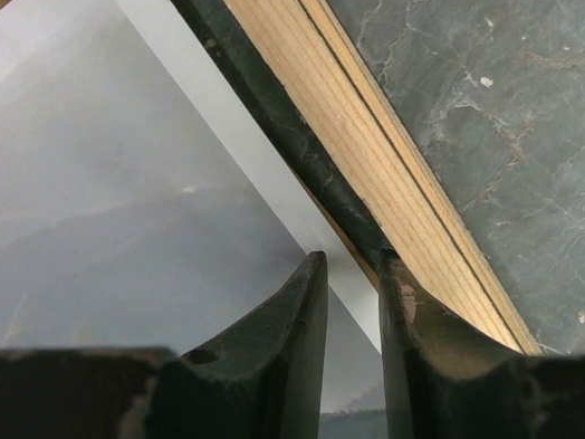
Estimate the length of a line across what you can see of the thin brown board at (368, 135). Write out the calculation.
Actual span ~ 2.2 cm
Edges: (334, 159), (397, 116)
Span in the image = sqrt((397 - 334)**2 + (159 - 116)**2) = 76 px
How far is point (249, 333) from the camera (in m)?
0.084
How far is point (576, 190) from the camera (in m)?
0.149
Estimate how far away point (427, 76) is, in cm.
13.6
